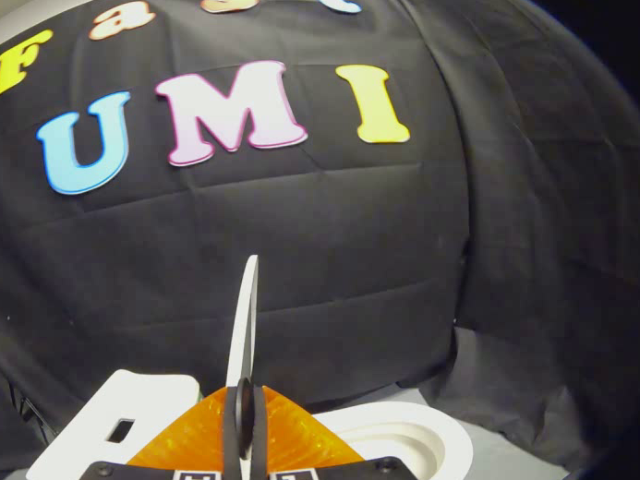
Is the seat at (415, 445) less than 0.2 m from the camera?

no

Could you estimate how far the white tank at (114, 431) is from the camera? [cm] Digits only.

26.2

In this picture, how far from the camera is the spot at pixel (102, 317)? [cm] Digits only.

65.3

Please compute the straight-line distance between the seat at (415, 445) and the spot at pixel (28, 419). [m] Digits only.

1.400

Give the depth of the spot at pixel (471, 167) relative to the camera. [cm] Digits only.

86.7

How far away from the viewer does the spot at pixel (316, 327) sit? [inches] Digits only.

31.1

